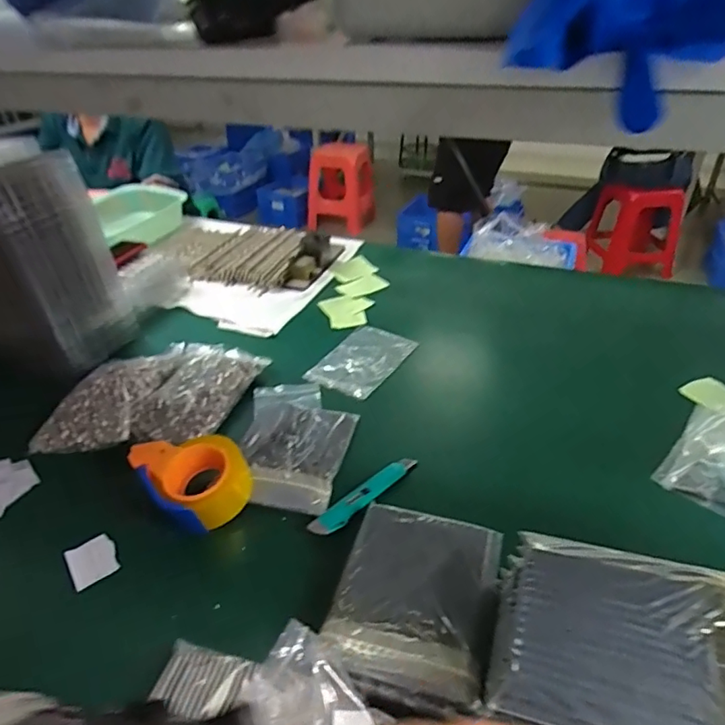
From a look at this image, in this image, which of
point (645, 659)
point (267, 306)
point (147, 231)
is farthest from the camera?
point (147, 231)

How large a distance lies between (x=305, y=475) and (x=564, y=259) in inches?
48.74

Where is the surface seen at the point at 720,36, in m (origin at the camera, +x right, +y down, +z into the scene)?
(0.189, -0.172, 0.280)

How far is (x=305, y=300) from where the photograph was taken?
3.650ft

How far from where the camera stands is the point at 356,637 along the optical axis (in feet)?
1.539

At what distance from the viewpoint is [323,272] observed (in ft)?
3.956

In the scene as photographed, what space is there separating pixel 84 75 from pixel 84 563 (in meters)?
0.503

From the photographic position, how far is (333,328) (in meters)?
1.003

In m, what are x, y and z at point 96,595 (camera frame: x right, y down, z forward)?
(-0.435, 0.381, 0.869)

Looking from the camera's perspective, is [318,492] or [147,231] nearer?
[318,492]

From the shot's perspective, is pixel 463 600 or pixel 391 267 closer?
pixel 463 600

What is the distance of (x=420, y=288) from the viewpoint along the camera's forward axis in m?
1.147

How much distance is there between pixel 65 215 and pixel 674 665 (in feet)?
3.016

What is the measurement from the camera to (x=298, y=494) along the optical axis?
0.655 metres

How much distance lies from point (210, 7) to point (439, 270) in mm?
841

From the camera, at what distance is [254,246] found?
4.108 feet

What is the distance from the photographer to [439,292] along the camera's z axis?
1157 millimetres

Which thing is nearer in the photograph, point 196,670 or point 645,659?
point 645,659

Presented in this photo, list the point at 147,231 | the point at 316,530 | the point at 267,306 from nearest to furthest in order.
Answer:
the point at 316,530
the point at 267,306
the point at 147,231

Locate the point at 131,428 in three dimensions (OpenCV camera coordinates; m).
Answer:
(-0.330, 0.095, 0.759)

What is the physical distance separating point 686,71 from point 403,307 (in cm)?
84.4

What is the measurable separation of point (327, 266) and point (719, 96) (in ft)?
3.273

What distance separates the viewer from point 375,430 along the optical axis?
81.0 cm
